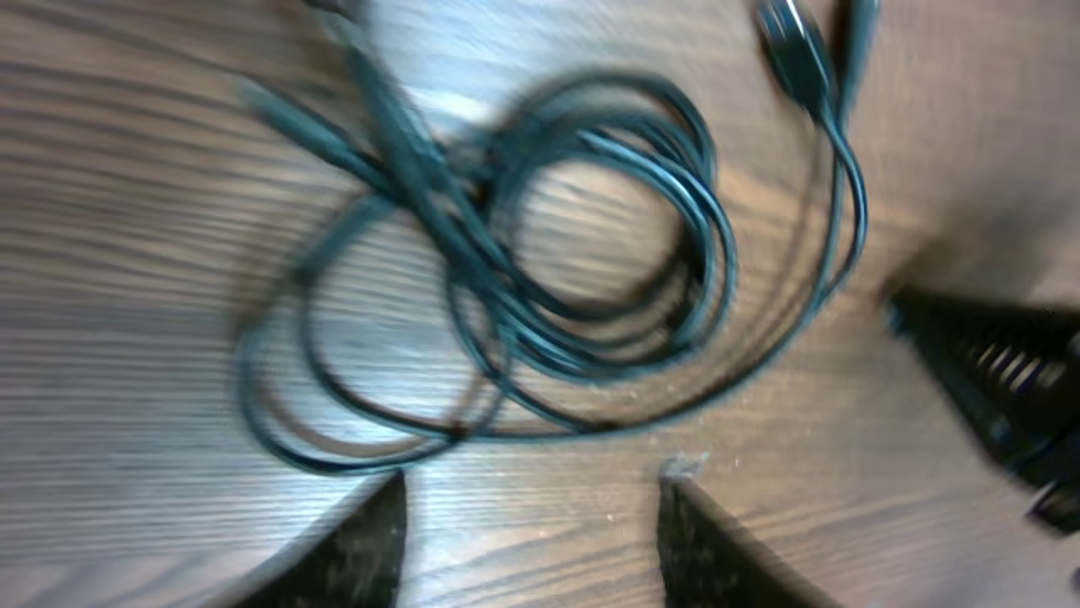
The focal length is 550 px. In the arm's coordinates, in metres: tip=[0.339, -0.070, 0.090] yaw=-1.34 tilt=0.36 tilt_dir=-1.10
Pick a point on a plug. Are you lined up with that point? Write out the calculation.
Plug: at (797, 51)
Going straight down, the gripper lands at: (436, 301)
Error right in the image ≈ 0.128 m
Error up in the image ≈ 0.080 m
Image right, in the arm's axes = (cos(yaw), sin(yaw)) = (cos(-1.34), sin(-1.34)) = (0.229, -0.973)
Image up, in the arm's axes = (-sin(yaw), cos(yaw)) = (0.973, 0.229)
Move = error right × image right + error up × image up = 0.128 × (0.229, -0.973) + 0.080 × (0.973, 0.229) = (0.107, -0.106) m
Goal = tip + move = (0.339, -0.070) + (0.107, -0.106) = (0.446, -0.176) m
Length of the move = √(0.107² + (-0.106)²) = 0.151 m
Lined up (within 0.02 m)? 0.151 ≥ 0.02, so no
